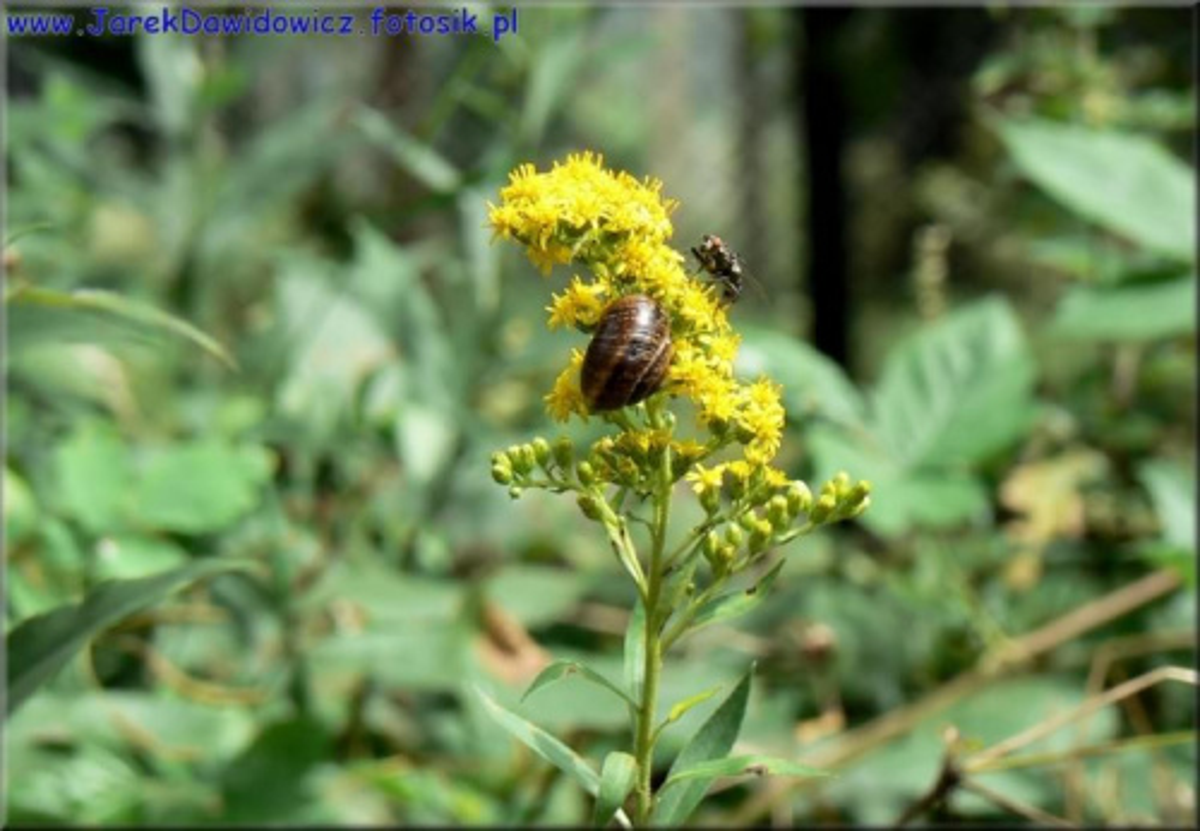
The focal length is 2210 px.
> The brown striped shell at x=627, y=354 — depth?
0.323 m
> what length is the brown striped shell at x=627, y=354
0.018 m
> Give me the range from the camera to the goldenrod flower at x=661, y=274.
0.340 m
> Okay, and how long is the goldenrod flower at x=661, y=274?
0.061 m
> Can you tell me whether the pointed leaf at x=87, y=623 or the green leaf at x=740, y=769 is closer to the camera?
the green leaf
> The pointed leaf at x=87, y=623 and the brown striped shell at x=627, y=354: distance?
0.129 m
